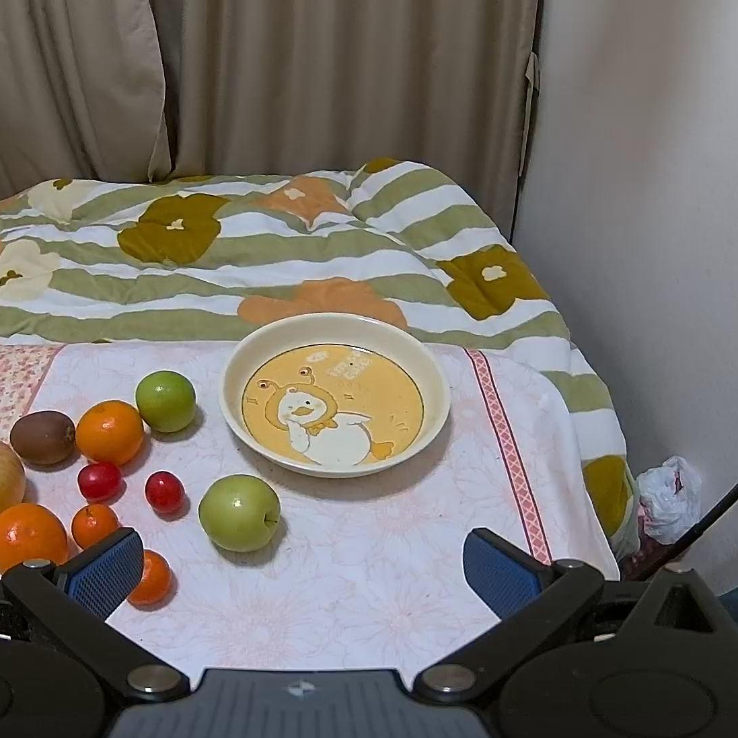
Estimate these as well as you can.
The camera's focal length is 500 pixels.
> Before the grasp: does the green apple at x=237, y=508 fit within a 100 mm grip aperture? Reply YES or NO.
YES.
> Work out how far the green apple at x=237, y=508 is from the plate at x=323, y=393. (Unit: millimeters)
167 mm.
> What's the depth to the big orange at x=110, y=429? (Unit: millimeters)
381 mm.
